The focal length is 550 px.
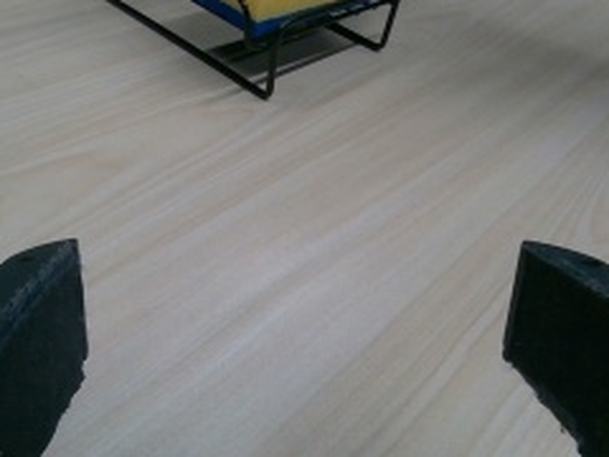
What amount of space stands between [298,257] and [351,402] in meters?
0.064

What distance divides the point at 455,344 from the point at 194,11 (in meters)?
0.280

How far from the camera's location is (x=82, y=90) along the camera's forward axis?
0.284 m

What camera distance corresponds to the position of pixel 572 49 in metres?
0.415

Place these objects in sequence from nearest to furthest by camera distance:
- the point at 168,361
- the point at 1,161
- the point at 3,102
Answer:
the point at 168,361 < the point at 1,161 < the point at 3,102

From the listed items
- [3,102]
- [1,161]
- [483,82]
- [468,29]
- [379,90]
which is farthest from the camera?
[468,29]

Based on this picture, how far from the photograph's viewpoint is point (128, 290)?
198 millimetres

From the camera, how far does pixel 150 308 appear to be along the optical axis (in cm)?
19.4

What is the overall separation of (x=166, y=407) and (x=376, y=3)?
27.0 cm

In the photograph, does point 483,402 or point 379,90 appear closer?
point 483,402

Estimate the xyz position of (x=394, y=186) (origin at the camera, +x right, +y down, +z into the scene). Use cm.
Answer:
(4.2, -2.0, 26.8)

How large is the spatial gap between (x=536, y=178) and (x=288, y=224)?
13.8 cm

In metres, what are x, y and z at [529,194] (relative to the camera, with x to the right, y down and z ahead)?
(0.109, -0.017, 0.282)

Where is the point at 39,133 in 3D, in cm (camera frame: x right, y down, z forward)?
(-12.7, -4.6, 25.2)

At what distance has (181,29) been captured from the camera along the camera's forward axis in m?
0.348

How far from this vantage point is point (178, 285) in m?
0.203

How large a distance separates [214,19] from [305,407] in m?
0.278

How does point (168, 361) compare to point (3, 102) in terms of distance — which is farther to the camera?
point (3, 102)

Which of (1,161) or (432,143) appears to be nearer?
(1,161)

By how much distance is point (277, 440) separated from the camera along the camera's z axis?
0.168 metres

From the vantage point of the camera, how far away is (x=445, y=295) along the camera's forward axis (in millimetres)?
223

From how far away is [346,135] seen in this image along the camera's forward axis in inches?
11.52

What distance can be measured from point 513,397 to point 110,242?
15.8cm
